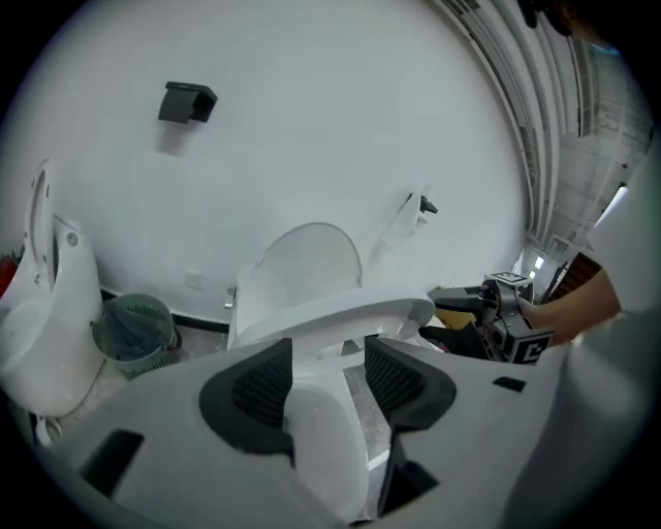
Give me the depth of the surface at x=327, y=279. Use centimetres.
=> Roughly 43.4 cm from the viewpoint.
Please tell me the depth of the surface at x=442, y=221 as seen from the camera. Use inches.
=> It's roughly 36.7 in from the lens.
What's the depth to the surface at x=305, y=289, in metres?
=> Estimated at 0.416 m.
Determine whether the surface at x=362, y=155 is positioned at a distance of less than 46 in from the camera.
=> Yes.
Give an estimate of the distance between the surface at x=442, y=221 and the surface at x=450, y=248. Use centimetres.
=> About 32.0 cm, straight-line.
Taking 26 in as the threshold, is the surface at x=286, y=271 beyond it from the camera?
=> No.
